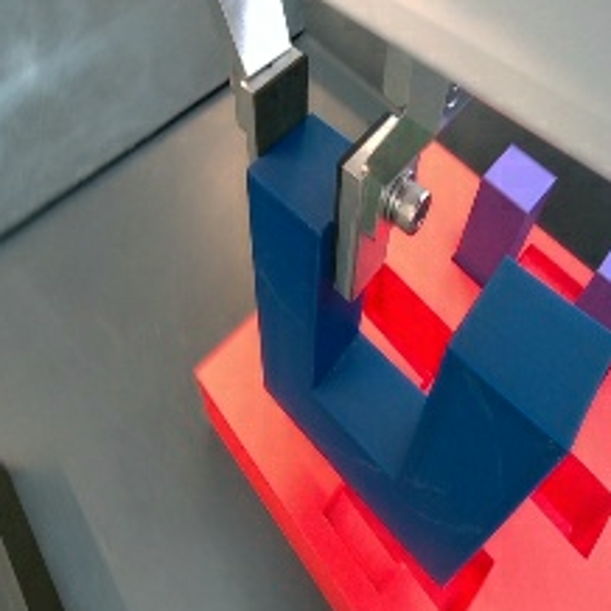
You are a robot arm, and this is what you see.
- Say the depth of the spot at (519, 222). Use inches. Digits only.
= 9.8
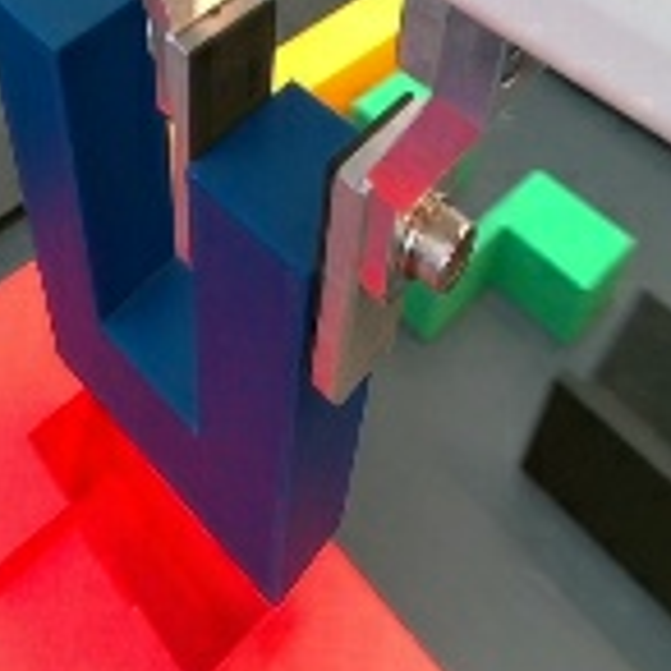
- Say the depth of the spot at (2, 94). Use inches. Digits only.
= 6.9
